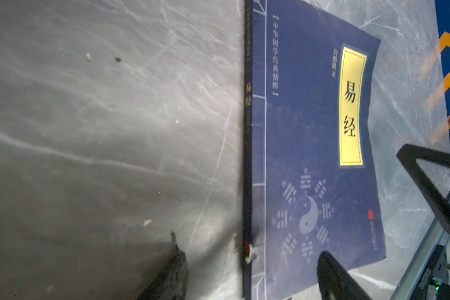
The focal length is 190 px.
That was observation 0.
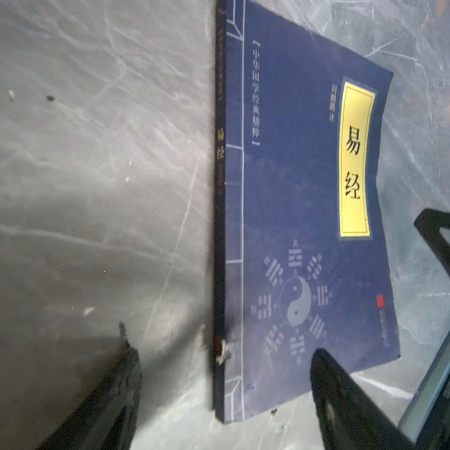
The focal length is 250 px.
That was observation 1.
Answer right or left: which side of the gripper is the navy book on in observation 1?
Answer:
Right.
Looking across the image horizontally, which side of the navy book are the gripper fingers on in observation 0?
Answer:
Left.
